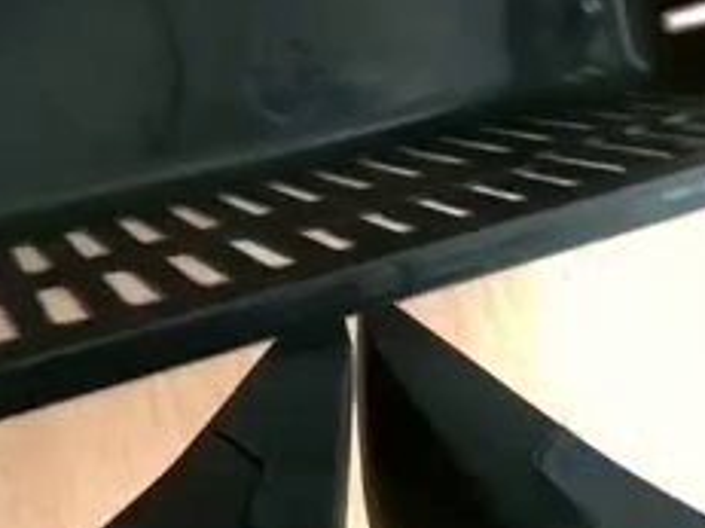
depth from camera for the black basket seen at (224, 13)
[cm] 15 centimeters.
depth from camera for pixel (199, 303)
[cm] 9 centimeters.
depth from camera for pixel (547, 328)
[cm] 18 centimeters.
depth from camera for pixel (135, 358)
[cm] 9 centimeters.
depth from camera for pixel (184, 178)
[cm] 15 centimeters.
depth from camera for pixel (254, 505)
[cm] 7 centimeters.
